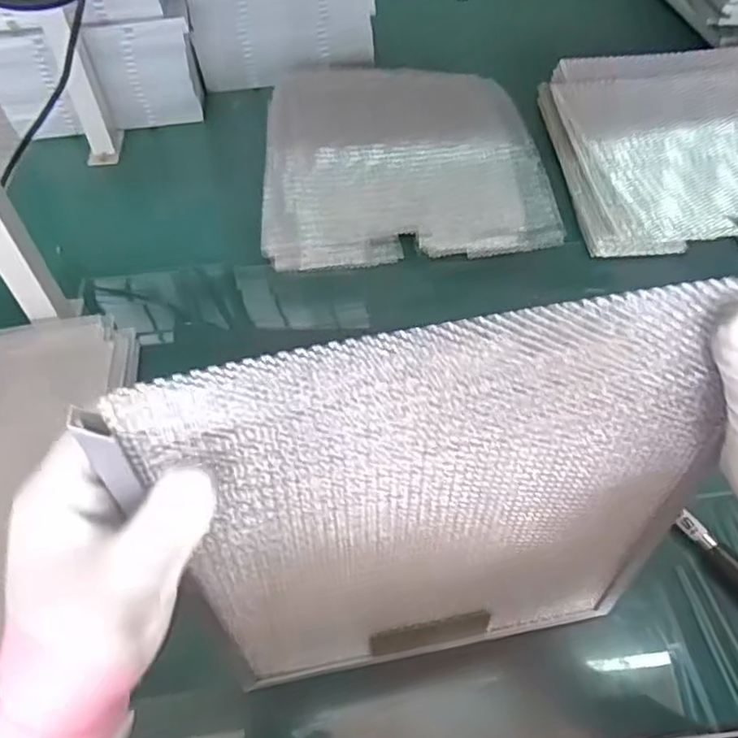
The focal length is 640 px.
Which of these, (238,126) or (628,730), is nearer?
(628,730)

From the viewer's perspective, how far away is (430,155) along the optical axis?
0.744 meters

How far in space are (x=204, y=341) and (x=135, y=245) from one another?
198 millimetres

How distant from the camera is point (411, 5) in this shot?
1.121 metres

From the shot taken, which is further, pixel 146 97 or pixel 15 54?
pixel 146 97

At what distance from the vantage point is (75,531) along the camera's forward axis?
0.750 ft

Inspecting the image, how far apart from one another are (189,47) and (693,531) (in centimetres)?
85.9

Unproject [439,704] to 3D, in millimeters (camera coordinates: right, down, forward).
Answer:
(77, 366, 696)

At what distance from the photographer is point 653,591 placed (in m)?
1.143

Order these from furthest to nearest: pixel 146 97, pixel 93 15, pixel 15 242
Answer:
pixel 146 97 → pixel 93 15 → pixel 15 242

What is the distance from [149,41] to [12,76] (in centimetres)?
17.8

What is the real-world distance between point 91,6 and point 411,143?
16.48 inches

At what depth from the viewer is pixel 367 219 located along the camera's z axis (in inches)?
27.26

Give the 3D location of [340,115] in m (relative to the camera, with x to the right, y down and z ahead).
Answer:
(-0.035, -0.304, 0.763)

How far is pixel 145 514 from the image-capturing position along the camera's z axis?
0.225 metres

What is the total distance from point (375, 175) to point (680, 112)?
0.400 meters

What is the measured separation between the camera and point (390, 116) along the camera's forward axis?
76.9cm

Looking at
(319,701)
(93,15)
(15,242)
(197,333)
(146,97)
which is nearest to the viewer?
(15,242)

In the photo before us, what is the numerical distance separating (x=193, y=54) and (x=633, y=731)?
97.9cm

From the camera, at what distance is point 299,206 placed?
0.691 m

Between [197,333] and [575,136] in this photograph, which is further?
[197,333]

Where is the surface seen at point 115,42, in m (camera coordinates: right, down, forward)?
(-0.315, -0.404, 0.790)

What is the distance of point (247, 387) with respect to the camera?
1.474 feet
